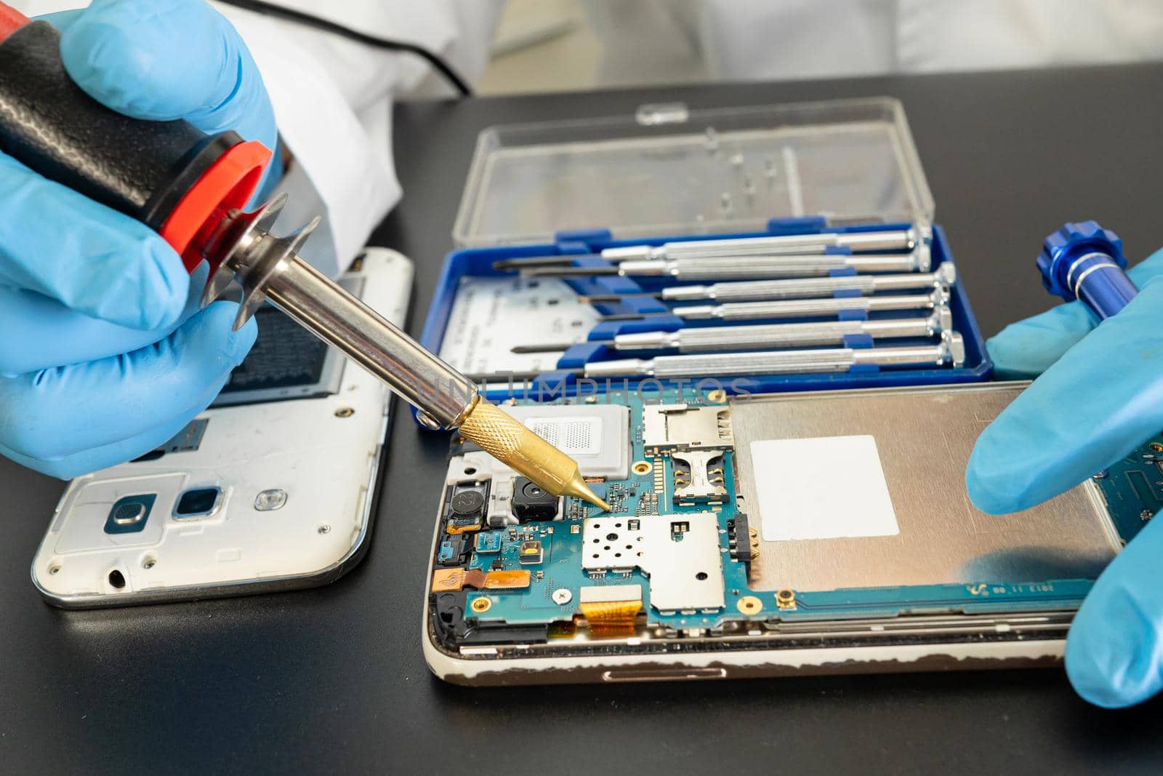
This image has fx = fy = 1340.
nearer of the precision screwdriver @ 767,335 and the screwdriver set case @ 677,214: the precision screwdriver
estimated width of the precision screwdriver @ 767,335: 0.5 centimeters
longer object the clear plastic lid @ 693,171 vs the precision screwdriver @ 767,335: the clear plastic lid
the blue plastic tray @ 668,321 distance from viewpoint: 30.2 centimeters
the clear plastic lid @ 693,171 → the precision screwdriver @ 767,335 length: 7.7 centimeters
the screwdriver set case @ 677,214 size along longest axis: 12.0 centimeters
